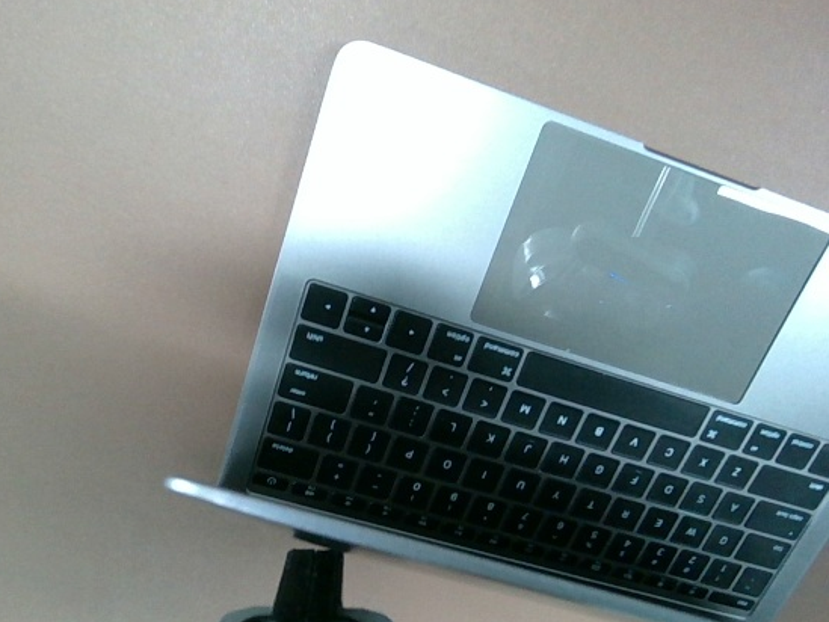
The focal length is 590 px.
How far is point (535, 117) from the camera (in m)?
0.226
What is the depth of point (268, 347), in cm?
25.3
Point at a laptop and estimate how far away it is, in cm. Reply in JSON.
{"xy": [538, 372], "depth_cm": 25.9}
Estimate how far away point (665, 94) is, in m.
0.230
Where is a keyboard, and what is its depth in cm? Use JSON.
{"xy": [414, 424], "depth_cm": 26.6}
